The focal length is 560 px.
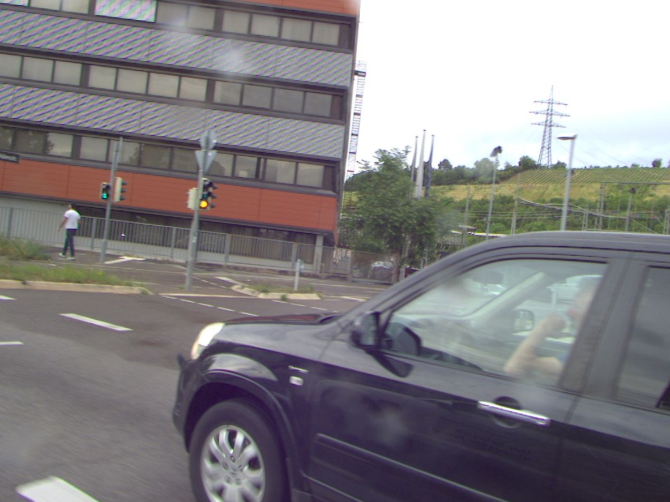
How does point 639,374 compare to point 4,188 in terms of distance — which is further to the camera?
point 4,188

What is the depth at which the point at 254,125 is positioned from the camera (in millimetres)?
31711

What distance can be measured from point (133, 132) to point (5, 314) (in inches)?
993

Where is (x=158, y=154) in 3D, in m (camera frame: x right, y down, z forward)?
(-10.12, -5.34, 32.31)

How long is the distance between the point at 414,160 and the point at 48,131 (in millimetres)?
21207

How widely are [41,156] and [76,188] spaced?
2863 mm

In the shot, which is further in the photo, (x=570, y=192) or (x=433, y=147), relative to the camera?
(x=433, y=147)

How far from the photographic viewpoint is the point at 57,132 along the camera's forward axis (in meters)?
32.0

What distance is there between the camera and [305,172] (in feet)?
106

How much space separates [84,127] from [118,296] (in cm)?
2238

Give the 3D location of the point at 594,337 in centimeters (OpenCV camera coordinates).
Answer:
(101, 32, 214)

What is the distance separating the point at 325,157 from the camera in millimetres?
31655

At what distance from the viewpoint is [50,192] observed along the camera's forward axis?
31.7m

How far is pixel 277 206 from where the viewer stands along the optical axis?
3161 cm

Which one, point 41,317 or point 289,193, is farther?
point 289,193

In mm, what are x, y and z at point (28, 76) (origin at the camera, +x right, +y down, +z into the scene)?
(-17559, -9653, 32431)

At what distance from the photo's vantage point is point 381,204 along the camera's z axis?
113ft

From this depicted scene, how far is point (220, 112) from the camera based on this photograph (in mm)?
31736

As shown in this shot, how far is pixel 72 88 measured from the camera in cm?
3214

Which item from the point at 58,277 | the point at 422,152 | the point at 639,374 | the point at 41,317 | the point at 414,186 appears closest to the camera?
the point at 639,374

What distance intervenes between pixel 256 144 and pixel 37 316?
23.9 meters

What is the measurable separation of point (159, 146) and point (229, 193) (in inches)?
195

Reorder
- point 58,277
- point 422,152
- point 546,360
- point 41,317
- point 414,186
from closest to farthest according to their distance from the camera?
point 546,360, point 41,317, point 58,277, point 414,186, point 422,152
